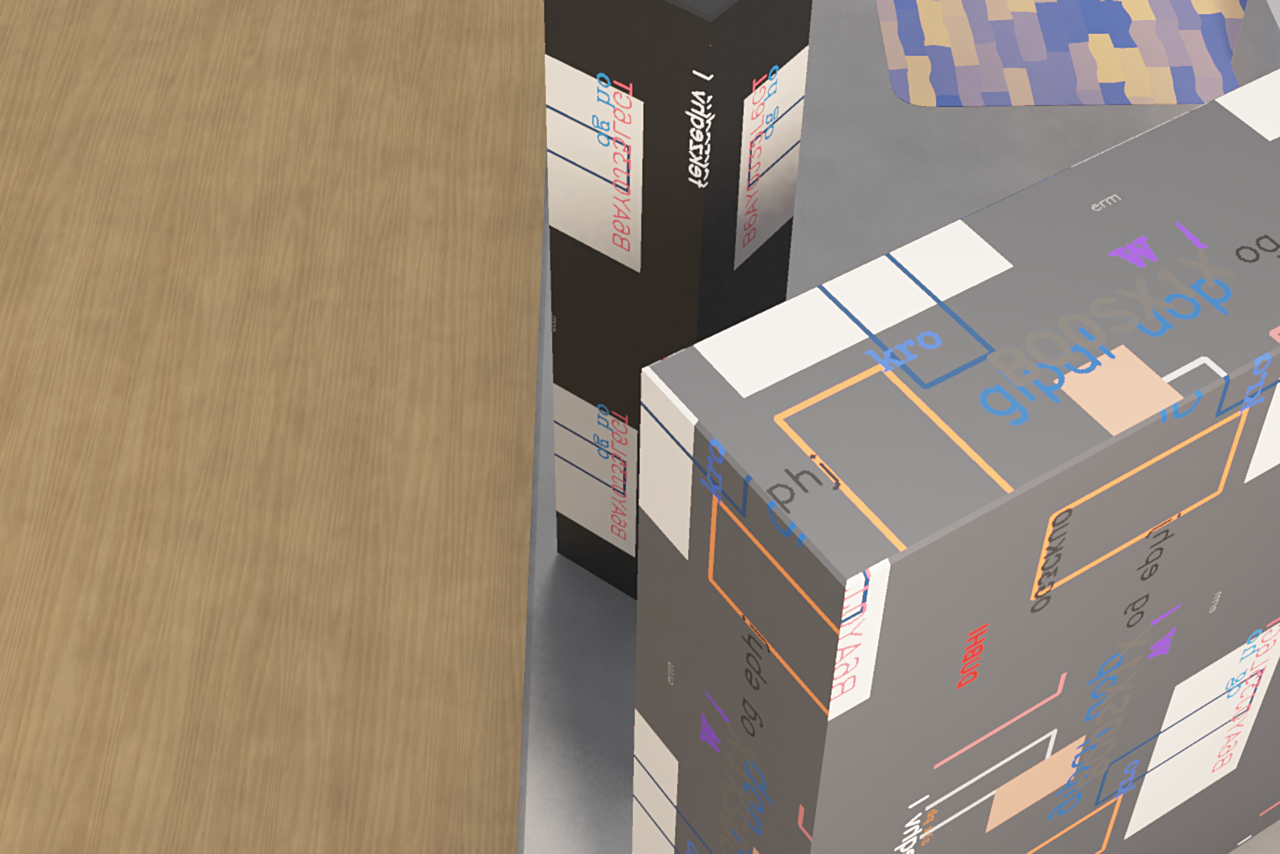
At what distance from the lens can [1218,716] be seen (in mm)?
469

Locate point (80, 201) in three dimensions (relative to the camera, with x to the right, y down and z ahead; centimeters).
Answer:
(-55.8, -22.5, 212.1)

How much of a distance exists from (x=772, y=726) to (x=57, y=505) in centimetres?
156.5

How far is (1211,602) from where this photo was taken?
0.42 m

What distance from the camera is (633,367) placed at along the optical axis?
0.53 m

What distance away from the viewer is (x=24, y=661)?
1.74m

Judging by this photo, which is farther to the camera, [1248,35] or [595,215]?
[1248,35]

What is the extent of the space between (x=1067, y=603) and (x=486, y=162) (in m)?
1.83

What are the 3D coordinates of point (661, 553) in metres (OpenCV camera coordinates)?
(0.004, 0.023, 0.390)

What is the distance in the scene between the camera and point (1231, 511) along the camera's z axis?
400 millimetres

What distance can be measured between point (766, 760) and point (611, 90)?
160mm

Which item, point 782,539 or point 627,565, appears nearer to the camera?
point 782,539

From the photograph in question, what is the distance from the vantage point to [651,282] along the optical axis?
1.644ft

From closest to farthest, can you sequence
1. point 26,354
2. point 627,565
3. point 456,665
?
point 627,565 → point 456,665 → point 26,354

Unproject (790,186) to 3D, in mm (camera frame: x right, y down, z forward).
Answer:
(36, -57, 507)

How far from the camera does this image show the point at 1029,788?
431mm

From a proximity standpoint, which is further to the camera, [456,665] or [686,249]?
[456,665]

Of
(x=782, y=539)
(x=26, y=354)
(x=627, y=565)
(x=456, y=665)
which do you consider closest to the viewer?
(x=782, y=539)

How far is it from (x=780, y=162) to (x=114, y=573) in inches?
55.22

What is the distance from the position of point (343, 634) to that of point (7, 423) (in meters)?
0.40

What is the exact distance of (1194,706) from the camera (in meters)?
0.46

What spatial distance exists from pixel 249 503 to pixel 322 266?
0.30 meters

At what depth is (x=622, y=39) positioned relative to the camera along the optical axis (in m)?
0.46
